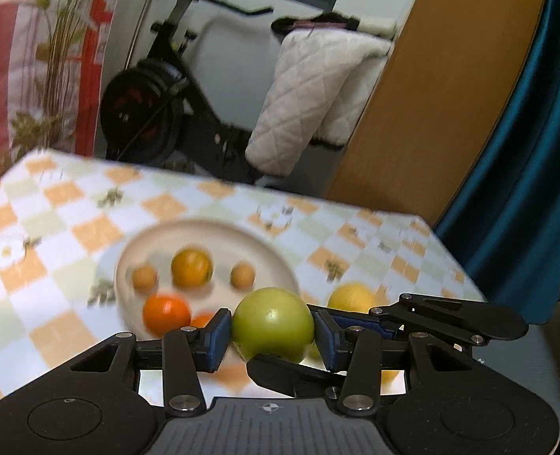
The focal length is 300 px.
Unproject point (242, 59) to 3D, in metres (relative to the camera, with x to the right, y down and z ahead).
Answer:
(-0.166, -0.773, 1.191)

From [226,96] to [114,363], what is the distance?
1.414 meters

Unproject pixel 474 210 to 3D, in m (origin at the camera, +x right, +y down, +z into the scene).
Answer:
(0.503, -0.052, 0.642)

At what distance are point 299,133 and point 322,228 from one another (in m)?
0.426

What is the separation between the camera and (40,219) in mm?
287

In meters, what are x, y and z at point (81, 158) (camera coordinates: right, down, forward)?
(-0.347, -0.128, 0.424)

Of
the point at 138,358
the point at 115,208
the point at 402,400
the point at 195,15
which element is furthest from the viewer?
the point at 195,15

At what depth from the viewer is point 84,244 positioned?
0.290m

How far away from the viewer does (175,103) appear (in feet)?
3.466

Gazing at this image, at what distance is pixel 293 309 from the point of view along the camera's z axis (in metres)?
0.135

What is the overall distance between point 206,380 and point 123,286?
4.70 inches

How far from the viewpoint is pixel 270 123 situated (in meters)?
0.828

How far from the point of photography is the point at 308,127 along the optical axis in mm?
817

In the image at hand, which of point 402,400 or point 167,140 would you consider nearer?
point 402,400

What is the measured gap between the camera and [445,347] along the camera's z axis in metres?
0.081

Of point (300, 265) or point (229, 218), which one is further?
point (229, 218)

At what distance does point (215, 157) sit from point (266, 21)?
26.10 inches

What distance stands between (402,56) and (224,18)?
0.950m

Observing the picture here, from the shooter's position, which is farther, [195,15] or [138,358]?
[195,15]

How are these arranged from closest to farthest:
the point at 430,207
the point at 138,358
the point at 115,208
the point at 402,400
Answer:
the point at 402,400 < the point at 138,358 < the point at 115,208 < the point at 430,207

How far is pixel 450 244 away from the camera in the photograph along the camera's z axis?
0.696m

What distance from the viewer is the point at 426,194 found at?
2.320ft

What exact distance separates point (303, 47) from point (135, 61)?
0.958 meters
